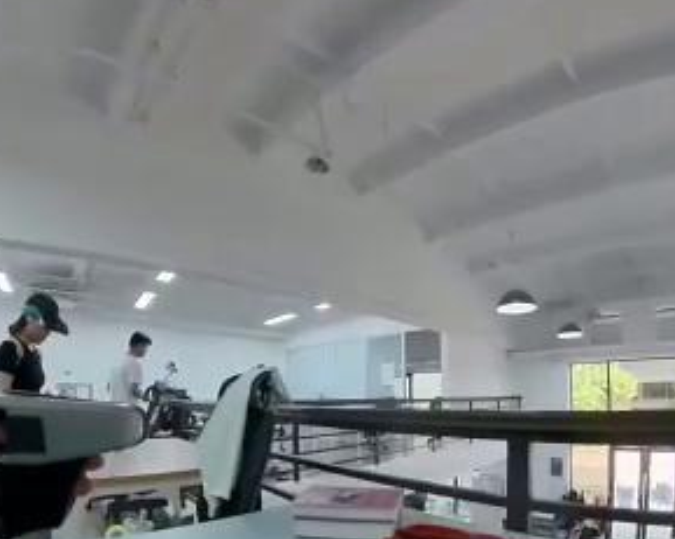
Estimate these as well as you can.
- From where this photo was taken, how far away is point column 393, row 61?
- about 305 centimeters
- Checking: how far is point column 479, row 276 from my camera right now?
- about 678 centimeters
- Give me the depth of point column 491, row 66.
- about 296 centimeters
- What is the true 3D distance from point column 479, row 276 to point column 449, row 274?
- about 102 centimeters
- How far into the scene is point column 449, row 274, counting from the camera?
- about 620 centimeters
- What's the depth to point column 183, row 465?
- about 139 centimeters
